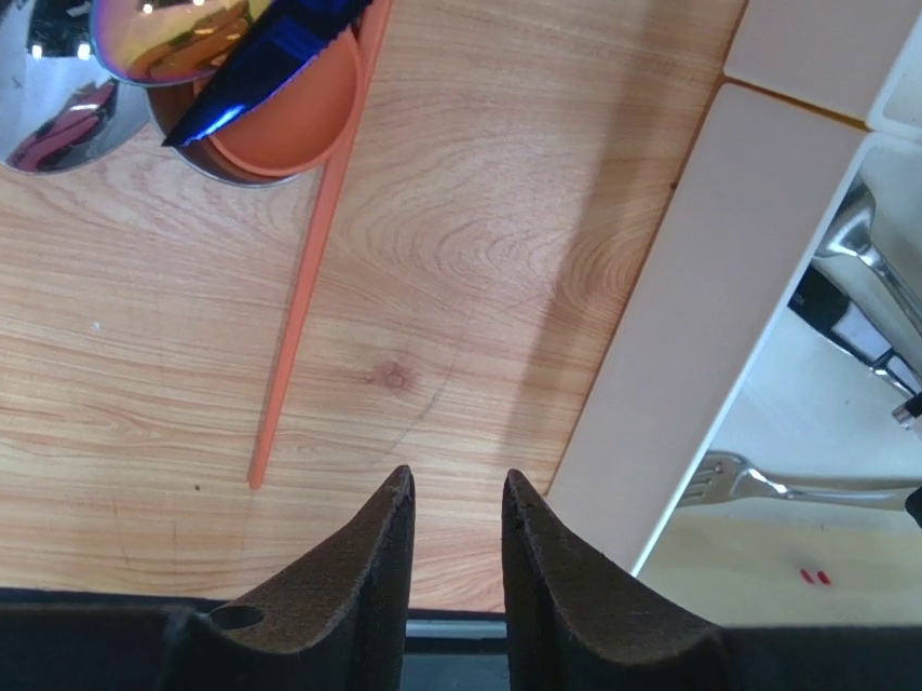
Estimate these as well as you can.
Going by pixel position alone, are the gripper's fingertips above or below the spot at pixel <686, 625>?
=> Above
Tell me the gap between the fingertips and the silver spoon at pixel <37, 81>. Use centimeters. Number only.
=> 13.2
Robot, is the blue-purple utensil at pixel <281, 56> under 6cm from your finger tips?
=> No
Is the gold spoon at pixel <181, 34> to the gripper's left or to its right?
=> left
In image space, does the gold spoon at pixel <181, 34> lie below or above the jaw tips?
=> Above
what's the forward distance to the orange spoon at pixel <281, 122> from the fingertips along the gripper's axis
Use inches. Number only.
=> 3.4
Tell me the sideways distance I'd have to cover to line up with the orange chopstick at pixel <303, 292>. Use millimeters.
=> left by 49
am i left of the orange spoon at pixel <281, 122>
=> No
